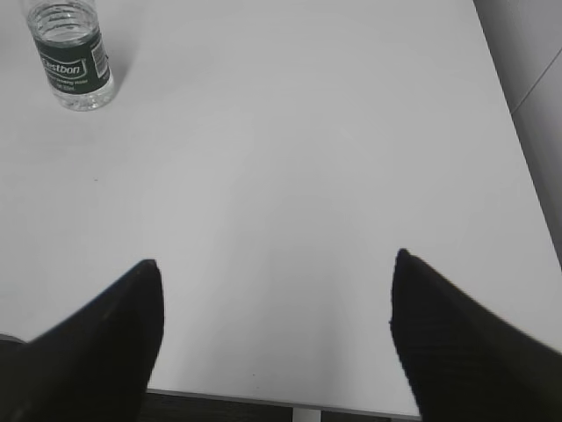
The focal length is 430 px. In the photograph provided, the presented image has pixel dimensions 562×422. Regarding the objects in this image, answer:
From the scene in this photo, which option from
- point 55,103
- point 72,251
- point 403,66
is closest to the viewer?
point 72,251

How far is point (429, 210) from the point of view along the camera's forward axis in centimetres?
44.4

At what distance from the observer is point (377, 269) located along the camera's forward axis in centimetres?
39.6

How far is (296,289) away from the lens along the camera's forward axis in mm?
374

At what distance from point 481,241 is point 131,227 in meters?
0.336

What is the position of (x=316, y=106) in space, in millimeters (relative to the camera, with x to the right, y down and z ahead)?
(40, -105, 511)

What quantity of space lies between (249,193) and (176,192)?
7.0 cm

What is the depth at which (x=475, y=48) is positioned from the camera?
623mm

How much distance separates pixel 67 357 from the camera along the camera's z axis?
0.074m

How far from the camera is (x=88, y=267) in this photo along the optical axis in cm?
36.1

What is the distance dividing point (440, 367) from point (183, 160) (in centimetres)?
38.0

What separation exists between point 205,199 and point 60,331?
1.096 ft

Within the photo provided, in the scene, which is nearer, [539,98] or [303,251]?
[303,251]

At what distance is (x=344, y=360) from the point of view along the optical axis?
1.134 feet

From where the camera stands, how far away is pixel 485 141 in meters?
0.515

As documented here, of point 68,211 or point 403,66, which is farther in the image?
point 403,66

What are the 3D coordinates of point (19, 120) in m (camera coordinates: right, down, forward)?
(-0.266, -0.075, 0.440)

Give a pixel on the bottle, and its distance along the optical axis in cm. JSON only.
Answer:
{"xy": [72, 55], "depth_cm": 40.9}
